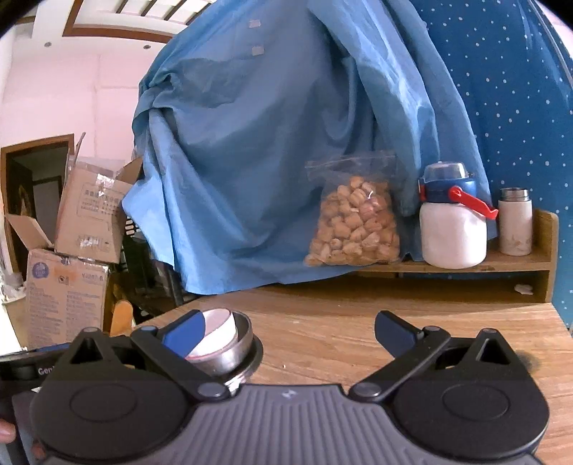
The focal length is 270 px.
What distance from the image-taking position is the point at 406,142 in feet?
1.196

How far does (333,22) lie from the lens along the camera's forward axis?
342mm

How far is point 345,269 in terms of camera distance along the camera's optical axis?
46.0cm

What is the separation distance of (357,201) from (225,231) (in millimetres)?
319

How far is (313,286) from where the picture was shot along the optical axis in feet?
1.877

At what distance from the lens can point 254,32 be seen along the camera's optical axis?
1.428ft

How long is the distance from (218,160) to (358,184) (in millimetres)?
310

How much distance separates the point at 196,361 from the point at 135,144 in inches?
26.87

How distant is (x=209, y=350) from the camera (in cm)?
25.7

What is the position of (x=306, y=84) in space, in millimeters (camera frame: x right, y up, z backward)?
(30, 312, -435)

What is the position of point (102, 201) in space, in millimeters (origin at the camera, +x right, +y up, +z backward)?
(-431, 110, -490)

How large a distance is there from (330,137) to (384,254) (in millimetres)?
258

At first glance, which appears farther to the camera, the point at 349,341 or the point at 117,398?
the point at 349,341

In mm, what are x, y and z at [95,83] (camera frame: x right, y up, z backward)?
(-2416, 2054, -2113)

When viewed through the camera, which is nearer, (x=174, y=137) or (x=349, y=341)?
(x=349, y=341)

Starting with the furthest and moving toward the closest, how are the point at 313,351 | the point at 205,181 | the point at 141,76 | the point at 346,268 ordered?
the point at 141,76, the point at 205,181, the point at 346,268, the point at 313,351

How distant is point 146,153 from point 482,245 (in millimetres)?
714

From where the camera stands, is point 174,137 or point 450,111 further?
point 174,137

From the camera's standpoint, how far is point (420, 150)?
0.364m

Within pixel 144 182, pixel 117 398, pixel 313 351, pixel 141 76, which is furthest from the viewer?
pixel 141 76

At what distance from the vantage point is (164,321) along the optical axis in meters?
0.471

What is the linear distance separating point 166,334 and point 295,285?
1.678 feet

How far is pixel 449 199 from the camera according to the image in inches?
12.80
